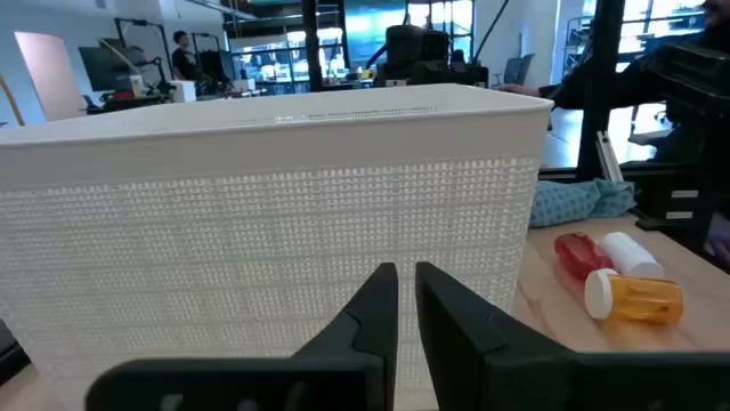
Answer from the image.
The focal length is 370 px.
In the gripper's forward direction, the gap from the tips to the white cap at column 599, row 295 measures 21.0 centimetres.
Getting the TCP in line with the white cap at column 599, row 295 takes 21.4 centimetres to the right and 14.4 centimetres down.
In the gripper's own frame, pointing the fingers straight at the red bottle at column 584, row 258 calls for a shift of 23.4 centimetres to the right and 13.8 centimetres down.
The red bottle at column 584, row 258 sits 38.7 centimetres from the gripper's fingertips.
